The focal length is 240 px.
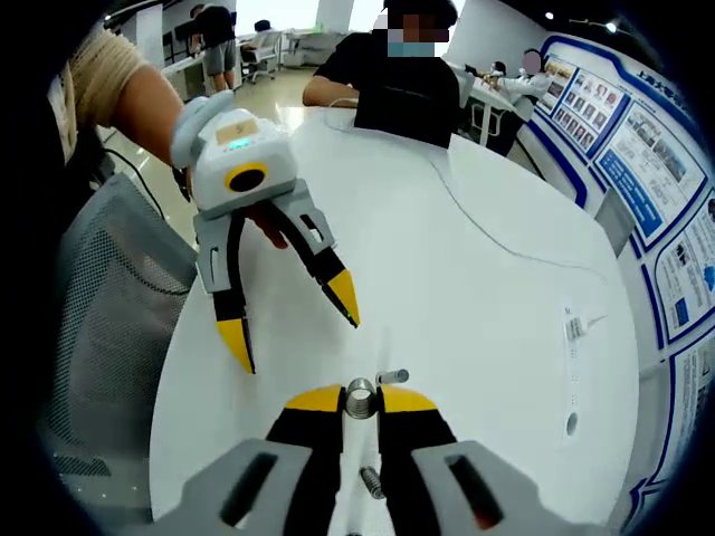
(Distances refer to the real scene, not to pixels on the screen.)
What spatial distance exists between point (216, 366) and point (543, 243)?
0.584 metres

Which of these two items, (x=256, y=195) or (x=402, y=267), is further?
(x=402, y=267)

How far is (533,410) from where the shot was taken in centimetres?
22.0

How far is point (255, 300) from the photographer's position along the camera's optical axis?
0.237m

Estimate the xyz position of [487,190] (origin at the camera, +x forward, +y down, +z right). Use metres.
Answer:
(0.421, -0.179, 0.265)

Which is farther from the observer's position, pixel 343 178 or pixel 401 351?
pixel 343 178

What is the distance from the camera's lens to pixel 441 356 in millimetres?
243

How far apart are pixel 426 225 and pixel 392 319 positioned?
158 mm

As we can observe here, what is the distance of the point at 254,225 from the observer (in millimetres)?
283

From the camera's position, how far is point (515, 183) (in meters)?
0.474

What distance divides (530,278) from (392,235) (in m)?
0.252

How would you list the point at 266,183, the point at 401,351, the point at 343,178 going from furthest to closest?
the point at 343,178 → the point at 401,351 → the point at 266,183

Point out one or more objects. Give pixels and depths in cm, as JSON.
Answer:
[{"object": "table", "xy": [380, 246], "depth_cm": 29.9}, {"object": "spring", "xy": [359, 396], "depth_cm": 11.0}]

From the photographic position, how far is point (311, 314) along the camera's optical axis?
24.2 centimetres

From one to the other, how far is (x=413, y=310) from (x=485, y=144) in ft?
7.097

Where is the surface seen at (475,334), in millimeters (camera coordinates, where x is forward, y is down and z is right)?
(262, 73, 142)

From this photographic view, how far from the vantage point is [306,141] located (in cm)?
39.5

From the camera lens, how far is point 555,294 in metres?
0.325
